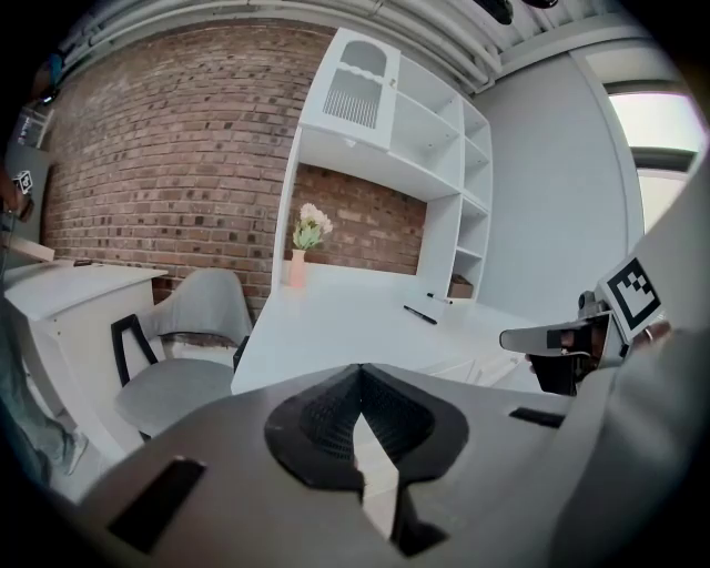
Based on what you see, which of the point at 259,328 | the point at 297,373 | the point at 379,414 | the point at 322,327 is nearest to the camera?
the point at 379,414

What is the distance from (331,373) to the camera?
0.306 feet

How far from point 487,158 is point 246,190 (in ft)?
4.194

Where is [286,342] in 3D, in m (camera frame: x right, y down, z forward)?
(-0.107, 0.093, 0.239)

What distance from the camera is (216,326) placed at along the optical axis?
557 millimetres

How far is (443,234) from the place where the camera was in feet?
2.453

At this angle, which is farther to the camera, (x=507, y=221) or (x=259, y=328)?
(x=507, y=221)

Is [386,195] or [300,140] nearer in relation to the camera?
[300,140]

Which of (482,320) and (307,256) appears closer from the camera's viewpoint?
(482,320)

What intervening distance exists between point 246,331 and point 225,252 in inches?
14.64

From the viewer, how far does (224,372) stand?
0.483 m

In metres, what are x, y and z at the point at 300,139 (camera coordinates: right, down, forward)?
(-0.170, -0.431, 0.402)

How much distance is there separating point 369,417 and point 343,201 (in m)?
0.840

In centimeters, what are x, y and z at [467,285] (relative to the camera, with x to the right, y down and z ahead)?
(58.2, 2.0, 78.8)

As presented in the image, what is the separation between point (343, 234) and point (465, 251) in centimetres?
59.8

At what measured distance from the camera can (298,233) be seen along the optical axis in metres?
0.557

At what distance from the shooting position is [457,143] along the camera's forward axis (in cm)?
61.6

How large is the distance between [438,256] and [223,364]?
3.465 ft

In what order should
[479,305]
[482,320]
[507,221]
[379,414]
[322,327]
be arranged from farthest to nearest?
1. [507,221]
2. [479,305]
3. [482,320]
4. [322,327]
5. [379,414]

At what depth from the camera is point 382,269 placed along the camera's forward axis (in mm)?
927

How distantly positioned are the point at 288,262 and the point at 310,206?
249 mm

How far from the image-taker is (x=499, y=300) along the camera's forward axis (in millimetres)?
894

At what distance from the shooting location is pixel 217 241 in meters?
0.614
